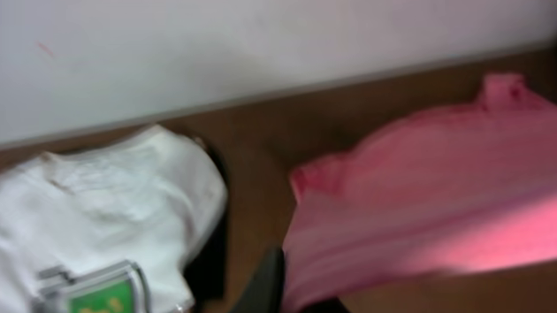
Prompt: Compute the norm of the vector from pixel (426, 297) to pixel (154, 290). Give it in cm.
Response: approx. 32.3 cm

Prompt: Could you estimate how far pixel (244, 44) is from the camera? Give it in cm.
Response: approx. 41.3 cm

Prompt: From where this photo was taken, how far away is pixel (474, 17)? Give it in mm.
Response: approx. 438 mm

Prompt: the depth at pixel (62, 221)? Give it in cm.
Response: approx. 33.2 cm

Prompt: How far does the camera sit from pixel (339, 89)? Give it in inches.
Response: approx. 19.9 in

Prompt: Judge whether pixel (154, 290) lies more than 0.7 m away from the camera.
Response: no

